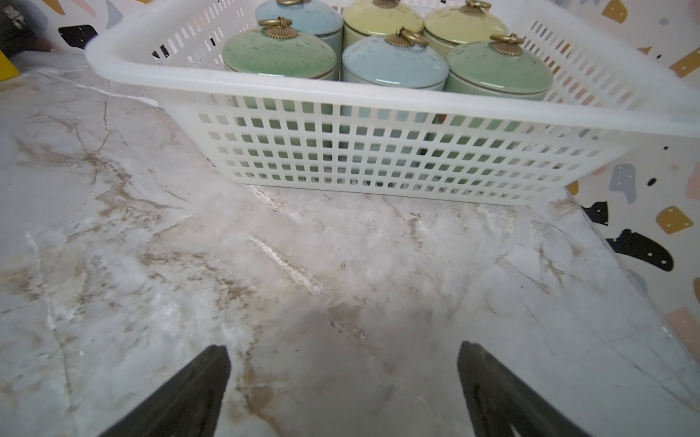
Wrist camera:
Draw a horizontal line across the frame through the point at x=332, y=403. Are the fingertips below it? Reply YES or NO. NO.
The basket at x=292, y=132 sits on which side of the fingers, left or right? Left.
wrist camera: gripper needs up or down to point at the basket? Up.
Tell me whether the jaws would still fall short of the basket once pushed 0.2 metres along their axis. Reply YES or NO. NO.
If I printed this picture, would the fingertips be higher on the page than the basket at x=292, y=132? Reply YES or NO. NO.
